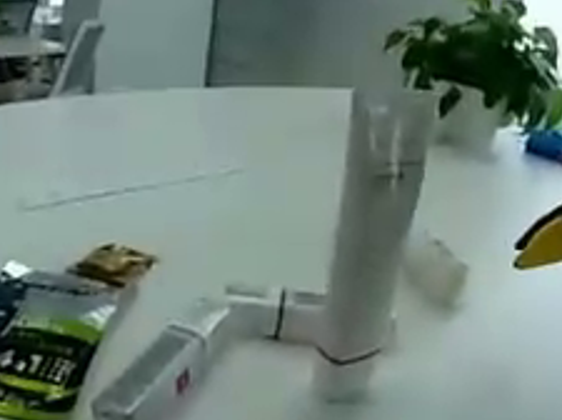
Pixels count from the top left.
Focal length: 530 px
width of the tall white tube (inches) ... 1.5
the tall white tube vs the potted plant at x=490, y=63 closest ... tall white tube
